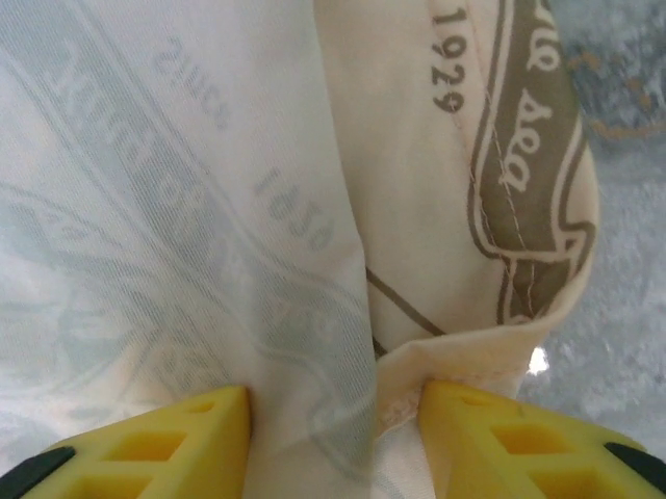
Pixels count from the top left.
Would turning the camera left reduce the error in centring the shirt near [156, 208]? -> Yes.
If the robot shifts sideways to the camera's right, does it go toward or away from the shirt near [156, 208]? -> Away from.
